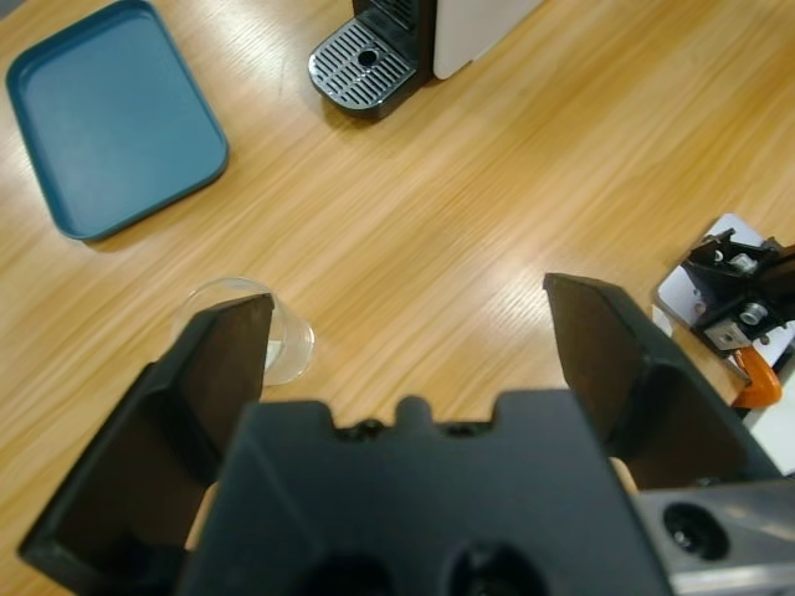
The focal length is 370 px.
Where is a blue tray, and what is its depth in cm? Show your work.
Pixel: (122, 135)
Edge pixels: (31, 160), (191, 77)
Size in the image = sqrt((191 - 31)^2 + (160 - 77)^2) = 180 px
True size: about 17.3 cm
Depth = focal length * true size / size in the image = 370 * 17.3 / 180 = 35.6 cm
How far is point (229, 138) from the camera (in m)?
0.351
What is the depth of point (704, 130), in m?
0.352
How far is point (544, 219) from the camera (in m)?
0.336
